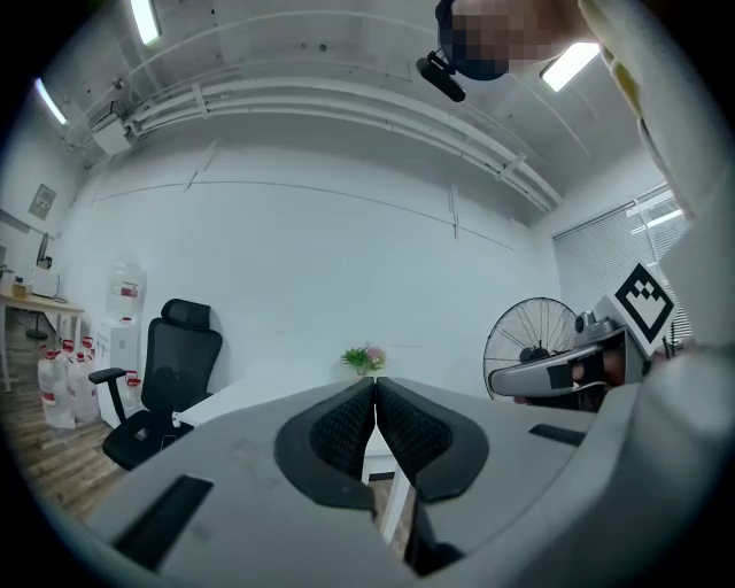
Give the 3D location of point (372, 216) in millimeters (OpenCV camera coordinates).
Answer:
(14, -580, 1247)

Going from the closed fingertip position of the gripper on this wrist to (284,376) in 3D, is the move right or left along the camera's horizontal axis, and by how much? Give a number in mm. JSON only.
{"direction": "left", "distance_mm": 527}

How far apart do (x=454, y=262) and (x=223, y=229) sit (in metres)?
1.781

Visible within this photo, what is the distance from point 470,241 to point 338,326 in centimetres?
135.2

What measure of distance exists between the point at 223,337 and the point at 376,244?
1.188 meters

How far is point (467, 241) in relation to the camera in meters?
1.418

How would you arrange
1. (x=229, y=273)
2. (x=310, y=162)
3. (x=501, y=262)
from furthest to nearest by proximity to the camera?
(x=501, y=262)
(x=310, y=162)
(x=229, y=273)

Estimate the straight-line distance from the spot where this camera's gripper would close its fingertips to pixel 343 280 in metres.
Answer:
1.025

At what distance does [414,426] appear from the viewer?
65 mm

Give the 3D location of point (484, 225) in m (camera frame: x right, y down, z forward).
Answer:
(1.152, -0.688, 1.520)

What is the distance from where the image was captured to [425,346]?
1.149 m

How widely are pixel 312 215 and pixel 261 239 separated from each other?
0.395 m

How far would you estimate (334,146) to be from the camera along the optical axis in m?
1.317

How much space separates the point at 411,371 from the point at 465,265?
3.160 feet

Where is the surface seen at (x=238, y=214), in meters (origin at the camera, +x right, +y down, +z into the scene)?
(-0.961, -0.573, 1.015)

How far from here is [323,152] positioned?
50.21 inches

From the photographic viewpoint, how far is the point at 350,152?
134.0 cm

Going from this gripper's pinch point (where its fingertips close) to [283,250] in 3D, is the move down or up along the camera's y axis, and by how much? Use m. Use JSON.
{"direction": "up", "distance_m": 0.330}

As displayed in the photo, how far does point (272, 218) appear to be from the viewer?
1070mm

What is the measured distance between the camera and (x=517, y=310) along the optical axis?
94.5cm

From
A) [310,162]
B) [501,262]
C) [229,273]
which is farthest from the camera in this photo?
[501,262]

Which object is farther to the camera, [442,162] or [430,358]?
[442,162]

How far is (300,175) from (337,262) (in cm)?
82.4

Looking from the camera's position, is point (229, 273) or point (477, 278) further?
point (477, 278)

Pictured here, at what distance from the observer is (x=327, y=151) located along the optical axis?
1290 millimetres

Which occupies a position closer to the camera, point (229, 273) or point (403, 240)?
point (229, 273)

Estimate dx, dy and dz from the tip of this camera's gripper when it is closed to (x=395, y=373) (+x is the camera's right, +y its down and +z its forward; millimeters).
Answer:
(154, 478, 960)
